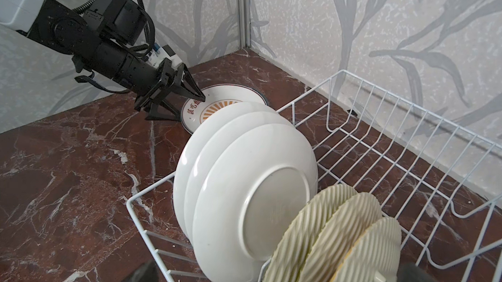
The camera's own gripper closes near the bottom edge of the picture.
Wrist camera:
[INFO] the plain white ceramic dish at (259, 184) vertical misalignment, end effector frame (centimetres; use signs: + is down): 7.8
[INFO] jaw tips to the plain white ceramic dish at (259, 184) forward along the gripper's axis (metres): 0.154
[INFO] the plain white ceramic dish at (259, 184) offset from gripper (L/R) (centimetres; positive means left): 1.9
